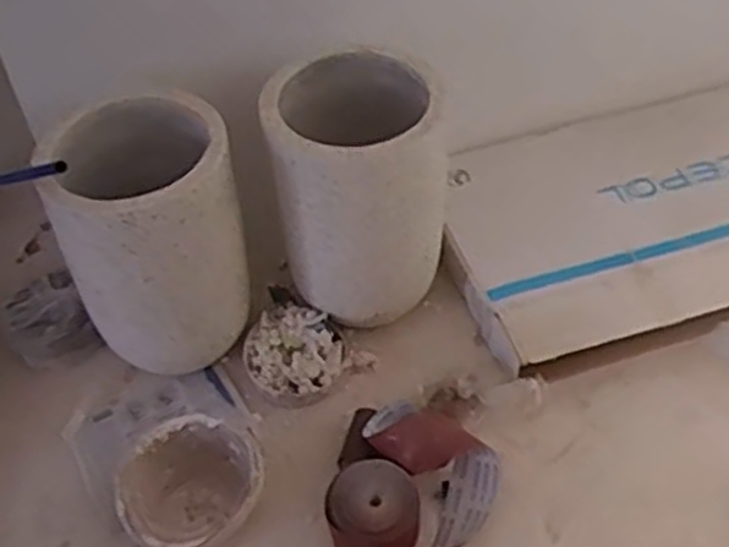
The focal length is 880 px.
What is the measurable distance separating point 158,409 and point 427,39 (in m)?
0.888

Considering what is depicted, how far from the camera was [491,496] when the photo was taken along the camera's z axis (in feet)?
5.168

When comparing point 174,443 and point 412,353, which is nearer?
point 174,443

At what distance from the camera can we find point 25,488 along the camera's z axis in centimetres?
162.6

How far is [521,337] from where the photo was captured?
174.1cm

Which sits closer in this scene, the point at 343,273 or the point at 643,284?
the point at 343,273

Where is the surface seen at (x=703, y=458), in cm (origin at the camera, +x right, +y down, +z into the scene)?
(64.7, 35.2, 169.4)

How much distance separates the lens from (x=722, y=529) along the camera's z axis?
1568 mm

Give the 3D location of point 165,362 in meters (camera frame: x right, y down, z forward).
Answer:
(-0.393, 0.177, 1.737)

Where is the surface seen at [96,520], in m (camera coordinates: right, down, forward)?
(-0.496, 0.457, 1.619)

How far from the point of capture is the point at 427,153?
1.552m

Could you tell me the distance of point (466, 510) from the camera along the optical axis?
5.161 ft

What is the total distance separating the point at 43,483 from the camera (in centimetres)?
163.8

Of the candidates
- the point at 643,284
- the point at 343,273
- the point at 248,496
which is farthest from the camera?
the point at 643,284

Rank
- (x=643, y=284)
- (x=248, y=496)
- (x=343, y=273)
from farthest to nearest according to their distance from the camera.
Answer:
(x=643, y=284), (x=343, y=273), (x=248, y=496)

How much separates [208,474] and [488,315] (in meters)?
0.660

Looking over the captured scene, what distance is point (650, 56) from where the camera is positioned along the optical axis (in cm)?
192.7

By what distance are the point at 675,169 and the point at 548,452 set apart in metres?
0.725

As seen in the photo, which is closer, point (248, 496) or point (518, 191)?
point (248, 496)

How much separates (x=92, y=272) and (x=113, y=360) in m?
0.311

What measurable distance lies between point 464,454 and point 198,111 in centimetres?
75.9

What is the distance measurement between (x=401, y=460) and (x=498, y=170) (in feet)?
2.447

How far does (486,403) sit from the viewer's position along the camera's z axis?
5.578ft
